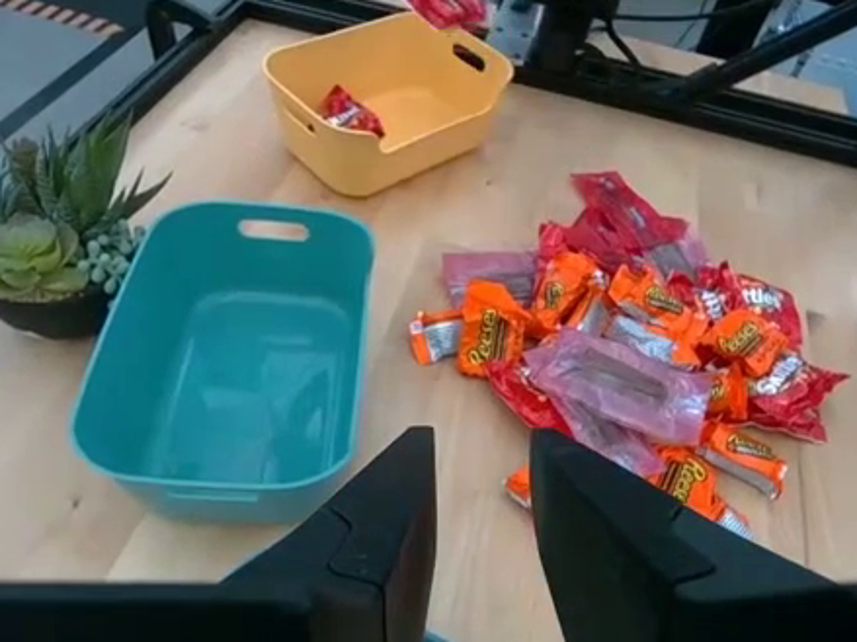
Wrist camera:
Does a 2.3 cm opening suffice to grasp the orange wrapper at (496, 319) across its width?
nope

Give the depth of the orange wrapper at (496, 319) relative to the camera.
approximately 44.5 cm

